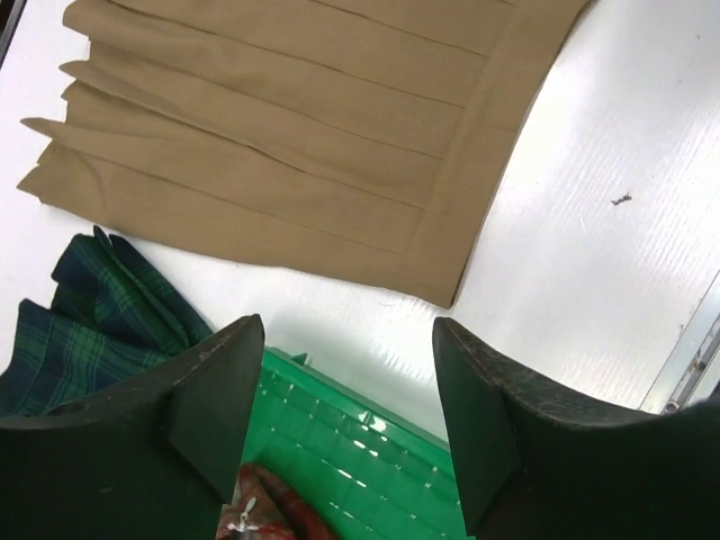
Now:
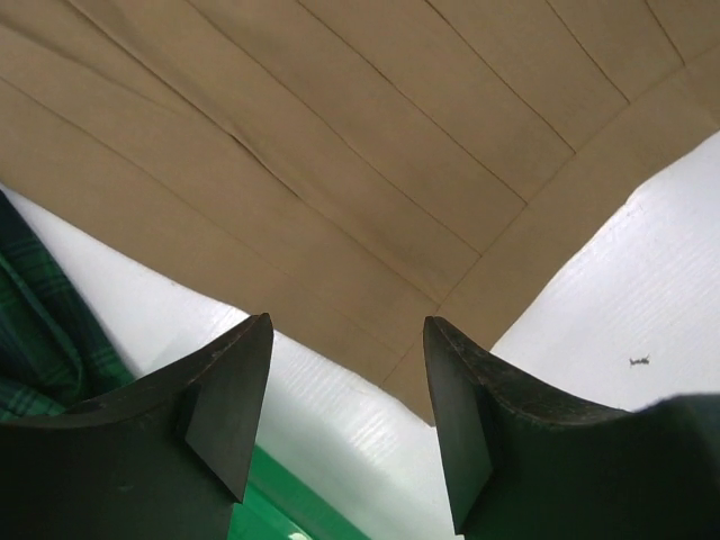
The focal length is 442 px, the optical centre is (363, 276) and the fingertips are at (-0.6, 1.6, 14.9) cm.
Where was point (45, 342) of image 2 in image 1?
[161, 324]
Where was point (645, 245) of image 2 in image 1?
[582, 102]
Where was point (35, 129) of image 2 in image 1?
[137, 191]
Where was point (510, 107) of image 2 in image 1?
[426, 49]
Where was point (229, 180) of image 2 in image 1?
[254, 176]
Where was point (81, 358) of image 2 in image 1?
[186, 333]
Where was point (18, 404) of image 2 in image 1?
[148, 361]
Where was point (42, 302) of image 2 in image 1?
[159, 300]
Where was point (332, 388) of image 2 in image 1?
[366, 308]
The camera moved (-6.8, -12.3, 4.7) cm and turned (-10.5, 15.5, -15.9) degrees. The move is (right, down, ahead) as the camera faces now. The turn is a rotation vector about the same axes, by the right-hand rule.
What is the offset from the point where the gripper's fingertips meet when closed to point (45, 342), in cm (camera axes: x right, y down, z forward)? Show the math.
Match in image 1: (161, 324)
Lens distortion: small
With the camera's turn undone = (161, 324) rotated by (10.5, -15.5, 15.9) degrees = (-5, 157)
Shift in y = 157 − 342 = -185 px
Pixels from centre = 157 − 276 = -119 px
Depth = (focal length × move down − pixels from centre × move ahead) / shift = (442 × (-12.3) − (-119) × 4.7) / (-185) = (-5436.6 − (-559.3)) / (-185) = -4877.3 / (-185) = 26.4 cm
Right of the camera ≈ -19.3 cm
Down from the camera ≈ 4.0 cm
From the fingertips = (right, down, depth) − fingertips = (-19.3, 4.0, 26.4) − (-0.6, 1.6, 14.9) = (-18.7, 2.4, 11.5) cm
Between the fingers? no
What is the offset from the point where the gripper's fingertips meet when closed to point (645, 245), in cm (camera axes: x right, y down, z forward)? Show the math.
Match in image 1: (582, 102)
Lens distortion: small
With the camera's turn undone = (582, 102) rotated by (10.5, -15.5, 15.9) degrees = (507, 77)
Shift in y = 77 − 245 = -168 px
Pixels from centre = 77 − 276 = -199 px
Depth = (focal length × move down − pixels from centre × move ahead) / shift = (442 × (-12.3) − (-199) × 4.7) / (-168) = (-5436.6 − (-935.3)) / (-168) = -4501.3 / (-168) = 26.8 cm
Right of the camera ≈ 17.3 cm
Down from the camera ≈ -1.9 cm
From the fingertips = (right, down, depth) − fingertips = (17.3, -1.9, 26.8) − (-0.6, 1.6, 14.9) = (17.9, -3.5, 11.9) cm
Between the fingers? no
